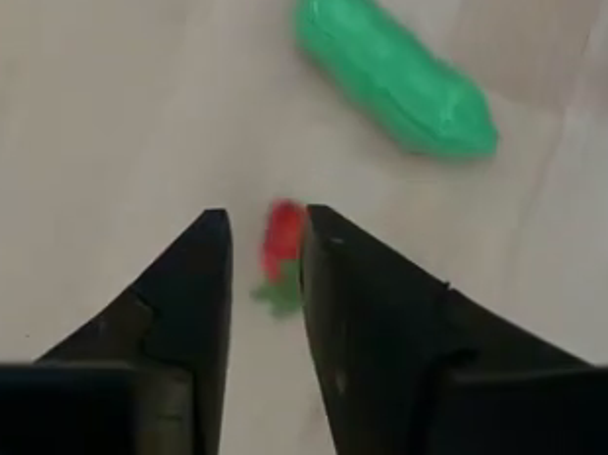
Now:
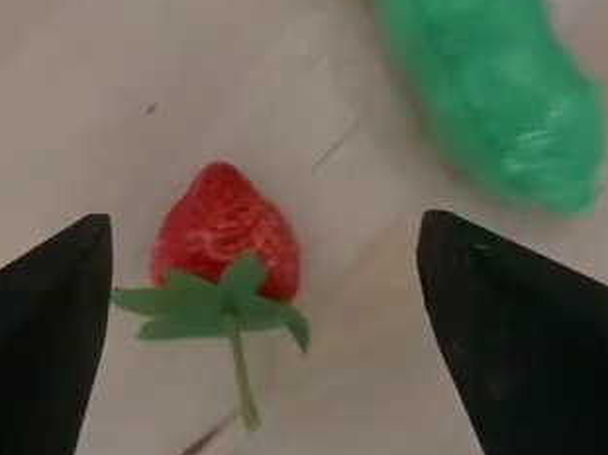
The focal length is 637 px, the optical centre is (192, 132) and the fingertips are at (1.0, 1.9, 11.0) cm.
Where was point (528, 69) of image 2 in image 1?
[426, 81]
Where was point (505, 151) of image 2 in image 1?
[434, 130]
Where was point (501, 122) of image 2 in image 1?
[424, 114]
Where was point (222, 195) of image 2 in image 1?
[286, 218]
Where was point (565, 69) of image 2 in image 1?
[447, 73]
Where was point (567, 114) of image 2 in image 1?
[458, 97]
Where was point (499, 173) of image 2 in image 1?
[437, 143]
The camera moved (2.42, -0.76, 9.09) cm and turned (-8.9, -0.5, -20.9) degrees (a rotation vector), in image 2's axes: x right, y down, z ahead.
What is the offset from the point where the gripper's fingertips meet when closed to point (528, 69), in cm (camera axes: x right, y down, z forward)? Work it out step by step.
Match in image 1: (426, 81)
Lens distortion: small
With the camera's turn undone = (426, 81) rotated by (8.9, 0.5, 20.9) degrees = (456, 72)
Shift in x = 456 − 528 = -72 px
Pixels from centre = 456 − 192 = 264 px
Depth = (focal length × move right − pixels from centre × move ahead) / shift = (637 × 2.42 − 264 × 9.09) / (-72) = (1541.54 − 2399.76) / (-72) = -858.22 / (-72) = 11.9 cm
Right of the camera = (x − centre x) × depth / focal length = (528 − 192) × 11.9 / 637 = 6.3 cm
Down from the camera = (y − centre y) × depth / focal length = (69 − 132) × 11.9 / 637 = -1.2 cm
From the fingertips = (right, down, depth) − fingertips = (6.3, -1.2, 11.9) − (1.0, 1.9, 11.0) = (5.3, -3.1, 0.9) cm
Between the fingers? no
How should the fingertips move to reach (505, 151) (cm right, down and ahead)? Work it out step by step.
Match in image 1: (434, 130)
Lens distortion: small
With the camera's turn undone = (434, 130) rotated by (8.9, 0.5, 20.9) degrees = (443, 121)
Shift in x = 443 − 505 = -62 px
Pixels from centre = 443 − 192 = 251 px
Depth = (focal length × move right − pixels from centre × move ahead) / shift = (637 × 2.42 − 251 × 9.09) / (-62) = (1541.54 − 2281.59) / (-62) = -740.05 / (-62) = 11.9 cm
Right of the camera = (x − centre x) × depth / focal length = (505 − 192) × 11.9 / 637 = 5.8 cm
Down from the camera = (y − centre y) × depth / focal length = (151 − 132) × 11.9 / 637 = 0.4 cm
From the fingertips = (right, down, depth) − fingertips = (5.8, 0.4, 11.9) − (1.0, 1.9, 11.0) = (4.8, -1.5, 0.9) cm
Between the fingers? maybe
